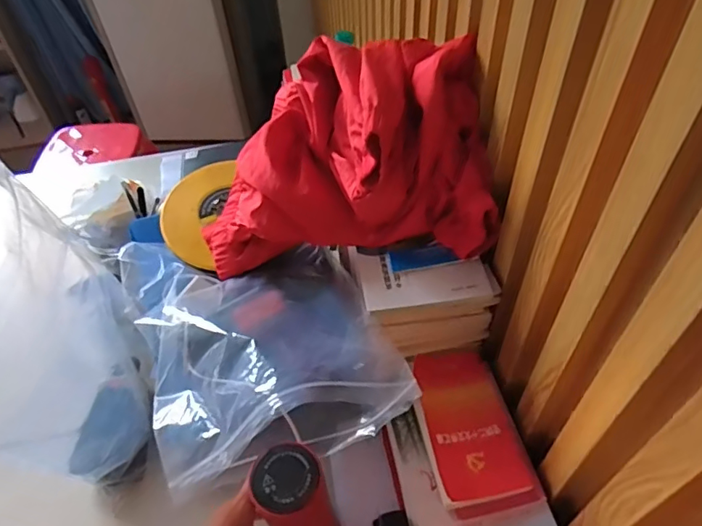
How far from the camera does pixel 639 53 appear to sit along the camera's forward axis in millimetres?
325

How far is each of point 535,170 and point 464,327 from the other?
0.736 ft

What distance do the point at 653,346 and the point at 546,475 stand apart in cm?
29.3

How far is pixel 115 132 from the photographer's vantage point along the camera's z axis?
5.602ft

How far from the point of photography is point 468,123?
59.8 centimetres

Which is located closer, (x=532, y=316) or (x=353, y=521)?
(x=532, y=316)

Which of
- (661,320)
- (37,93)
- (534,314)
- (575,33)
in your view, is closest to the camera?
(661,320)

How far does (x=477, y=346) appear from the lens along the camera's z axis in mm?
692

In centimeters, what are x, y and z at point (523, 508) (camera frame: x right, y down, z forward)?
(18.6, 26.5, 57.3)

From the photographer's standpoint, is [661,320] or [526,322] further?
[526,322]

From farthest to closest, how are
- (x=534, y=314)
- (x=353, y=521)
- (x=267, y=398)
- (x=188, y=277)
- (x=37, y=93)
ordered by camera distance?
(x=37, y=93) > (x=188, y=277) > (x=353, y=521) > (x=534, y=314) > (x=267, y=398)

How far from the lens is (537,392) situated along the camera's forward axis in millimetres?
575

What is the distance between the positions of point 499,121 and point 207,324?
1.224 feet

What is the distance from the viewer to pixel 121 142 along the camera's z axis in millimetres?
1682

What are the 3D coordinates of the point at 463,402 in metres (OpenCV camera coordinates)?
(0.133, 0.165, 0.630)

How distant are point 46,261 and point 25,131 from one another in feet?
7.909

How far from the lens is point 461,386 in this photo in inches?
25.23

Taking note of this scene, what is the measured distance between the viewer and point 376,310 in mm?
585

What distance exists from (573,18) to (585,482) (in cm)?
41.1

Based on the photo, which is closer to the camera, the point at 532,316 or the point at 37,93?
the point at 532,316

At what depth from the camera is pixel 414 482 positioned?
0.609 meters

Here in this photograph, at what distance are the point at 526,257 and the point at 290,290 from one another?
0.272 meters

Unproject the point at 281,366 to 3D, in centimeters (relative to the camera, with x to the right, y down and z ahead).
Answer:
(-6.6, 9.9, 50.5)
